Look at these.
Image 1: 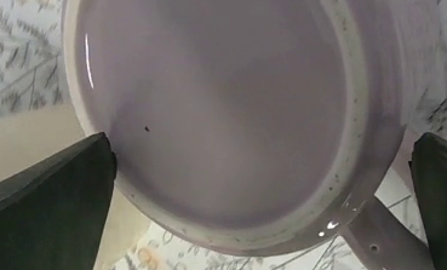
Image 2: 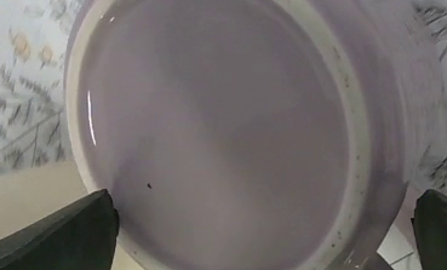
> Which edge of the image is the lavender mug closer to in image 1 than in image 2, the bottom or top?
top
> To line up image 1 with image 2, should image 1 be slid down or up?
down
